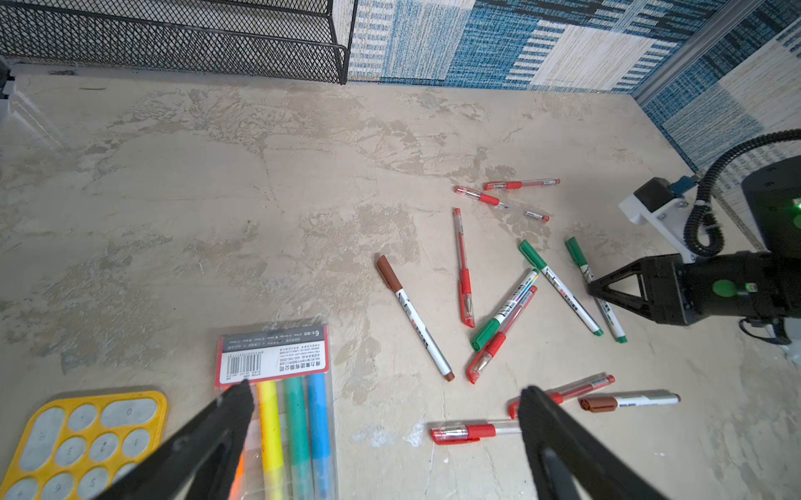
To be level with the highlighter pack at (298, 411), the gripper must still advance 8.7 cm.
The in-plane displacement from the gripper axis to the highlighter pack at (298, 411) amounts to 7.4 cm to the left and 13.5 cm down.
